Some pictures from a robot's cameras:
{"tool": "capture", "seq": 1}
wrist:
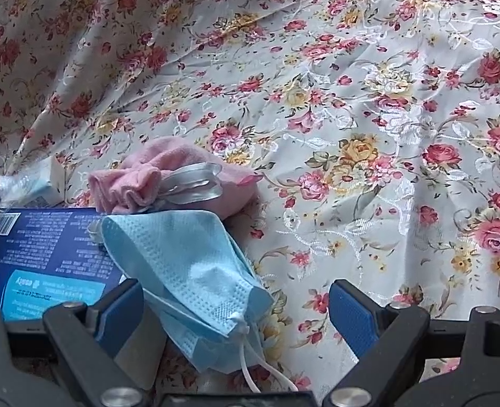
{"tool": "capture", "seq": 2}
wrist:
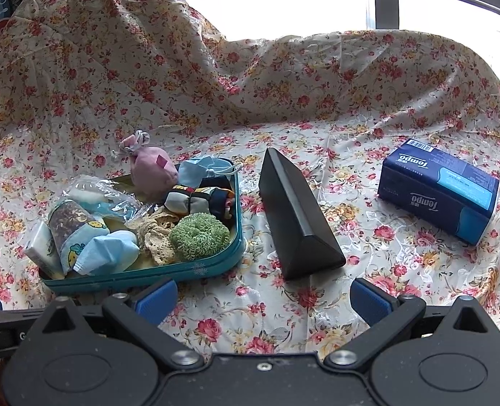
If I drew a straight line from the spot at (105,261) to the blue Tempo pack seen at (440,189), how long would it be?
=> About 372 millimetres apart.
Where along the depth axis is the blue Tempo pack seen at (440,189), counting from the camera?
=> Somewhere near 247 millimetres.
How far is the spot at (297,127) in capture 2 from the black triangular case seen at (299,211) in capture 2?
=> Just about 312 millimetres.
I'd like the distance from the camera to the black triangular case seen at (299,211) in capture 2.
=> 244 millimetres, roughly.
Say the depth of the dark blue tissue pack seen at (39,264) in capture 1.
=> Estimated at 199 millimetres.
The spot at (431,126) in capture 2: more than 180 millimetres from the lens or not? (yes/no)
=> Yes
